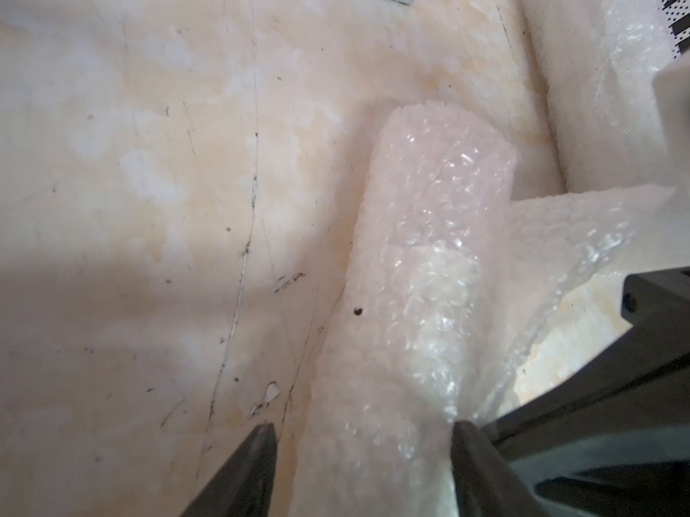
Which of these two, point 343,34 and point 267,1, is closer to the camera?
point 267,1

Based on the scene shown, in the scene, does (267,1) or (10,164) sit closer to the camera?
(10,164)

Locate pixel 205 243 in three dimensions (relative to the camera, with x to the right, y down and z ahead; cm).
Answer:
(-5.6, -0.6, 13.2)

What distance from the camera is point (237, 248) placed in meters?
0.138

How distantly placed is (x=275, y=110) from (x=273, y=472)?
0.143 metres

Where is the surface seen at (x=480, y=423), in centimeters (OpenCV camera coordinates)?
(4.5, 5.1, 10.3)

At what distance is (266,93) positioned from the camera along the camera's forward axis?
15.8 cm

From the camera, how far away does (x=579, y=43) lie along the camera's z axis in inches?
10.17

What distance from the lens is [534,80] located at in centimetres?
29.7

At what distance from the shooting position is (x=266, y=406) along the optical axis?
13.1 cm

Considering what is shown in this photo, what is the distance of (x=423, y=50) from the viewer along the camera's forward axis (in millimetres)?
225

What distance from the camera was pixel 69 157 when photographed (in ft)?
0.384

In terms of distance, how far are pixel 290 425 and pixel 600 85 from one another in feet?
1.049

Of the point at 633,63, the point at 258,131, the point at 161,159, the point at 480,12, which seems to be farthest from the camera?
the point at 480,12

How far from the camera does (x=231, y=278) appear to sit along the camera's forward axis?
0.134 metres

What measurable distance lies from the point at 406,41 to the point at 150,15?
153 millimetres

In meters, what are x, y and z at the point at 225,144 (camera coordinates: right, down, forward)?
(-0.052, -0.047, 0.144)

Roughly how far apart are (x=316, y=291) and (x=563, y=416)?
0.102m

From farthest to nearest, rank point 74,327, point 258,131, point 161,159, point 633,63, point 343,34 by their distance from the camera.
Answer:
1. point 633,63
2. point 343,34
3. point 258,131
4. point 161,159
5. point 74,327

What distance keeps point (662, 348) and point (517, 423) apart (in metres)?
0.047

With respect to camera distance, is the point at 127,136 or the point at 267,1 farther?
the point at 267,1

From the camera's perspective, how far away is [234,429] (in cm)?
12.4

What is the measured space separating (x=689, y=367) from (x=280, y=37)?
0.206 m
